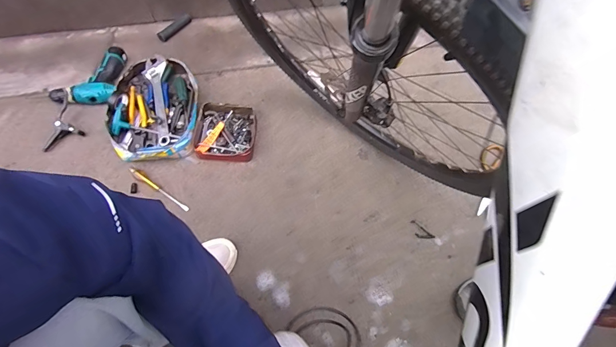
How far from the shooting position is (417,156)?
817mm

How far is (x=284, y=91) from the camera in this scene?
101.0cm

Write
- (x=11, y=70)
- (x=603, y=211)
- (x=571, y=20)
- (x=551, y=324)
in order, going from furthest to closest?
1. (x=11, y=70)
2. (x=551, y=324)
3. (x=603, y=211)
4. (x=571, y=20)

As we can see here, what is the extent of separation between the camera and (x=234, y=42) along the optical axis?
1109 mm

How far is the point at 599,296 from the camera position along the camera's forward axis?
16.1cm

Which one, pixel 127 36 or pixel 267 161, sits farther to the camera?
pixel 127 36

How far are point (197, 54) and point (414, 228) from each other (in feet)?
2.813

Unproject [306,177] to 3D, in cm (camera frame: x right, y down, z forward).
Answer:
(-0.4, 1.2, 88.9)

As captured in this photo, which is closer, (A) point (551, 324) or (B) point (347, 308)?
(A) point (551, 324)

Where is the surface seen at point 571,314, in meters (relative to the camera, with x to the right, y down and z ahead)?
(0.138, 0.074, 0.171)

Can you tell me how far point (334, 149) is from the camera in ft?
3.060

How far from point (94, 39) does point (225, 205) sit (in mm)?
782

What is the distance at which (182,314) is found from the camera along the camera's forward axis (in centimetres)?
39.8

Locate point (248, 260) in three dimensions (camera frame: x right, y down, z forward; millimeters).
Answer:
(-144, 210, 786)

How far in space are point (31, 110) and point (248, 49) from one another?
65.3 centimetres

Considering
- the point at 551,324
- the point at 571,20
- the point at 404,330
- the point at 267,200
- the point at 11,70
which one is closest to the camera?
the point at 571,20

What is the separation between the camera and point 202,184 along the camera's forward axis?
865 millimetres

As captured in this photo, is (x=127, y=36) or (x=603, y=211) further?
(x=127, y=36)

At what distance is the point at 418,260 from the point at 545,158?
29.13 inches

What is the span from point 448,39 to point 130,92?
2.916 feet

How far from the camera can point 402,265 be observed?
80.4cm

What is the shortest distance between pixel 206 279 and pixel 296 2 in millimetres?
1108

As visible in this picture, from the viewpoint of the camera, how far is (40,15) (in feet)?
3.443
